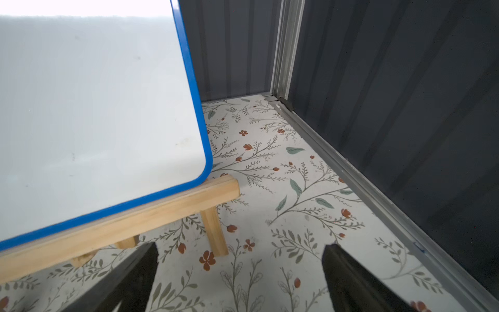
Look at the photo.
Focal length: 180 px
* **Gripper-view vertical move to the whiteboard seen at column 89, row 108:** up
* **fingers to the whiteboard seen at column 89, row 108 forward along the approach axis:** 4.4 cm
* **gap fingertips the wooden easel seen at column 172, row 205:** 6.1 cm
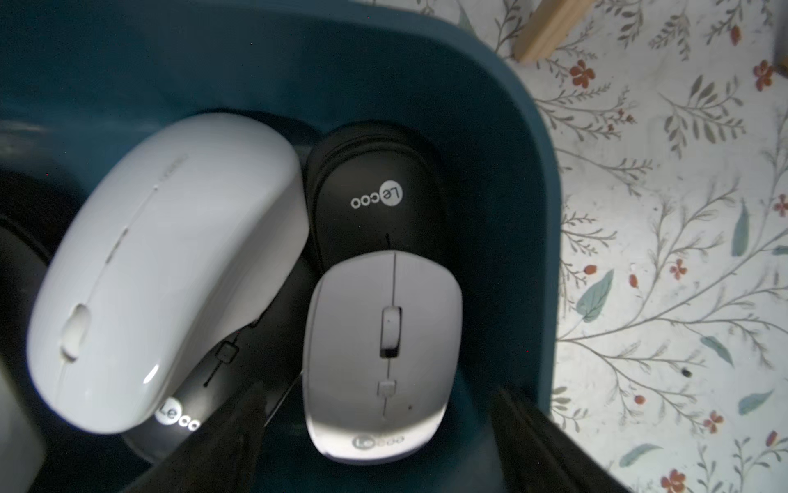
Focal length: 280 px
* **Gripper-view vertical move to the glossy white mouse seen at column 161, row 264:** up
* **fingers to the black mouse seen at column 239, row 372 forward along the approach axis:** 1.0 cm
* **gap fingertips the grey mouse seen at column 383, row 341:** 2.0 cm
